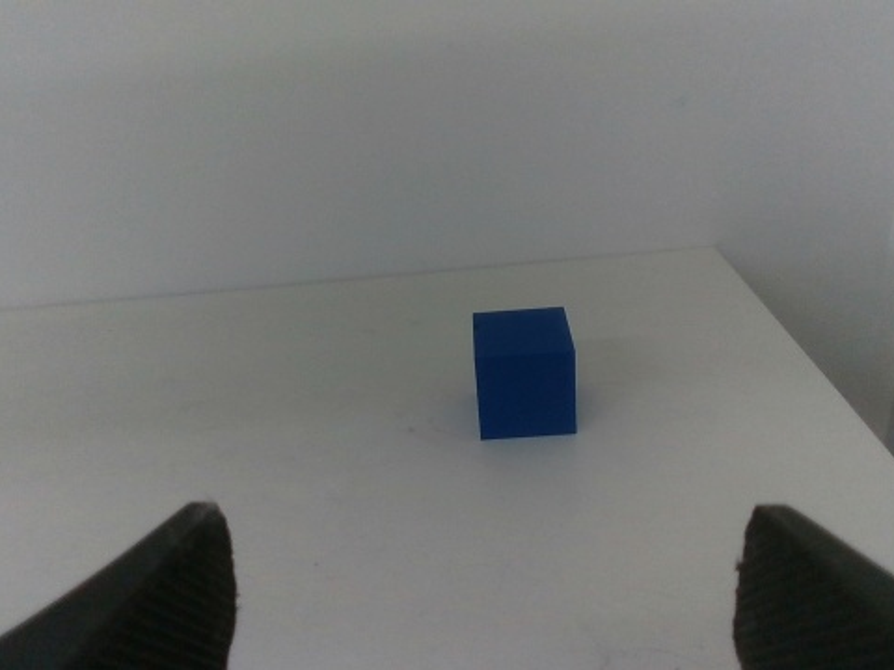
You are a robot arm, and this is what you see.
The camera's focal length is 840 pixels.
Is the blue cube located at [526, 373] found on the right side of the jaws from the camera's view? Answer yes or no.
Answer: yes
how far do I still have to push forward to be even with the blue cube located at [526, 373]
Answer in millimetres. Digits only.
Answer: 297
